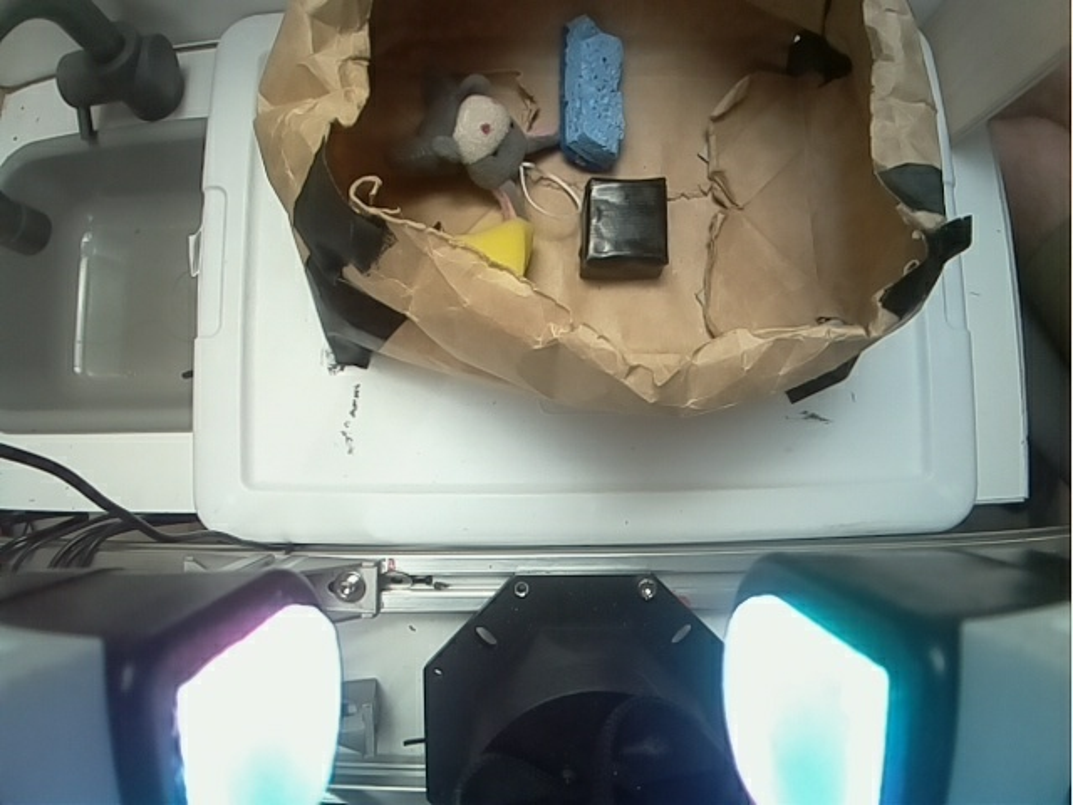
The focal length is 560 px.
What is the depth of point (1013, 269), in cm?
28.2
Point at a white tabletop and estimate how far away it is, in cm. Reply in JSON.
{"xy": [572, 462], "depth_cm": 28.5}
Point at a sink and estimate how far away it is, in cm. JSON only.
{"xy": [103, 285], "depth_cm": 36.7}
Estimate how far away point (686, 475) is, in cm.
28.3
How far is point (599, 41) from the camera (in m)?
0.276
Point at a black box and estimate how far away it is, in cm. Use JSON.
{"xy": [622, 223], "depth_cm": 27.1}
